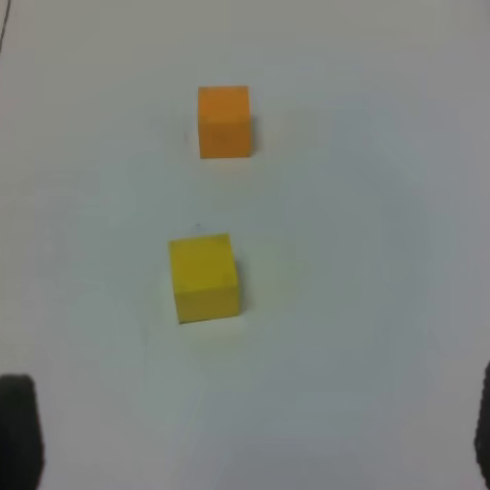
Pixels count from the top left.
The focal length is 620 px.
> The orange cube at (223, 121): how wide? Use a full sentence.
A gripper closing on the orange cube at (223, 121) needs an opening of about 40 millimetres.
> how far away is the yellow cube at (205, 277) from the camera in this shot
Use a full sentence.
Seen from the camera, the yellow cube at (205, 277) lies at a depth of 382 millimetres.
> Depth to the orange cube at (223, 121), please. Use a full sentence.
The camera is separated from the orange cube at (223, 121) by 469 millimetres.
